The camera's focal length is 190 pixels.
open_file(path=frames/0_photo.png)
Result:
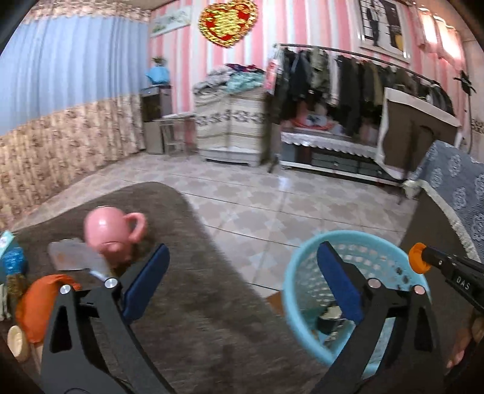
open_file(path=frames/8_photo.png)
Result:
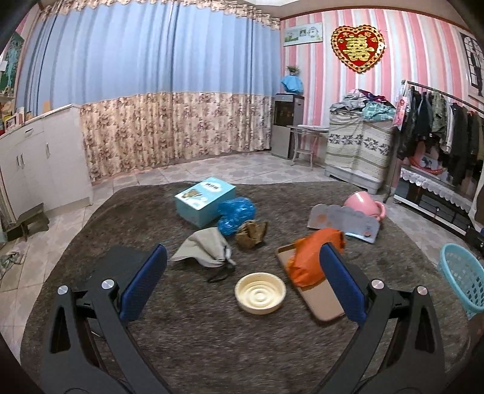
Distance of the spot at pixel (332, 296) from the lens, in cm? Approximately 20 centimeters.
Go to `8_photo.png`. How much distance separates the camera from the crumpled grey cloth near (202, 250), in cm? Approximately 27 centimeters.
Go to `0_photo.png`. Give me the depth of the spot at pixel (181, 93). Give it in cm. Approximately 237 centimeters.
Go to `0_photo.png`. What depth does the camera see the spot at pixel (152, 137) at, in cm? Approximately 248 centimeters.
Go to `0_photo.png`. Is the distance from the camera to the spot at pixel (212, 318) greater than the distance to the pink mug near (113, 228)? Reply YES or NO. NO.
